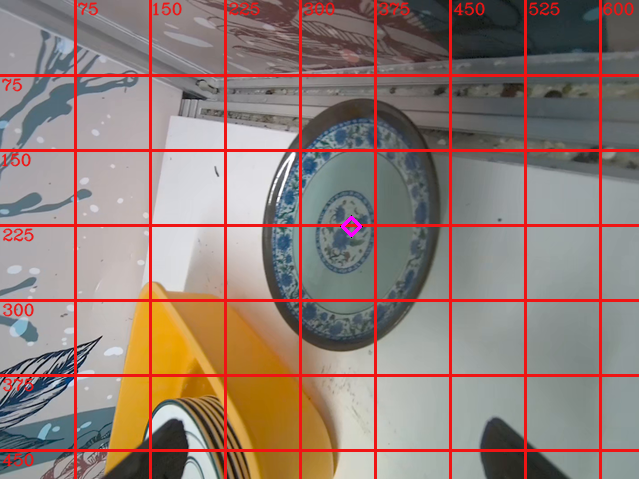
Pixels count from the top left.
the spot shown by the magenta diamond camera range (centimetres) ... 21
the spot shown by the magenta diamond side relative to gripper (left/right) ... right
